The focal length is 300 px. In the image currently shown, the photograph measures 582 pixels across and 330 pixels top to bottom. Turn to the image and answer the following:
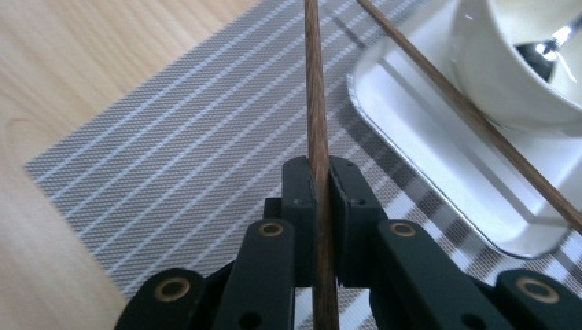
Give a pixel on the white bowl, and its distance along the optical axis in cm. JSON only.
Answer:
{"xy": [507, 62], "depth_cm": 13.3}

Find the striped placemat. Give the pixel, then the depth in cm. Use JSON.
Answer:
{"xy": [191, 145], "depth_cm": 17.3}

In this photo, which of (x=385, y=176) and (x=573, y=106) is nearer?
(x=573, y=106)

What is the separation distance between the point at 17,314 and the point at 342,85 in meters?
0.213

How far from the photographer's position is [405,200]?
17.7 cm

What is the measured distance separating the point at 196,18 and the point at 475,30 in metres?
0.162

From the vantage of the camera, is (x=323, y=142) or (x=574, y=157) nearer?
(x=323, y=142)

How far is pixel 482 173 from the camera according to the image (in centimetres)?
18.3

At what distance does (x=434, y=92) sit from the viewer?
0.193 m

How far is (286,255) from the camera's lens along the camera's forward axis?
6.3 centimetres

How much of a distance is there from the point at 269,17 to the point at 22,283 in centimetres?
20.5

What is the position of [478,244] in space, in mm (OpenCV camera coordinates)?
(111, 47, 175)

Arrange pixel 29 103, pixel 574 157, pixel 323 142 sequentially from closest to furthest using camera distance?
pixel 323 142, pixel 29 103, pixel 574 157

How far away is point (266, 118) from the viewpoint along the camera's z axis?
0.181 m

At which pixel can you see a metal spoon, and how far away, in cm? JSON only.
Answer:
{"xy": [548, 47], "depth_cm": 17.4}

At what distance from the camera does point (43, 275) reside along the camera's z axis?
0.495 ft

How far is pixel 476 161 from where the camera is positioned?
0.185m

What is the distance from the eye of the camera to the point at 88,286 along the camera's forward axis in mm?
152

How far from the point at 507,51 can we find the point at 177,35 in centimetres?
18.0

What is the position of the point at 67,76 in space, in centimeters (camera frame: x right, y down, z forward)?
(-13.3, -5.3, 17.7)

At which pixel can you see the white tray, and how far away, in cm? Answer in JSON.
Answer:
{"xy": [439, 171], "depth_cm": 18.1}

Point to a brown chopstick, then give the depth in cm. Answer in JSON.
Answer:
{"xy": [316, 117], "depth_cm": 11.7}
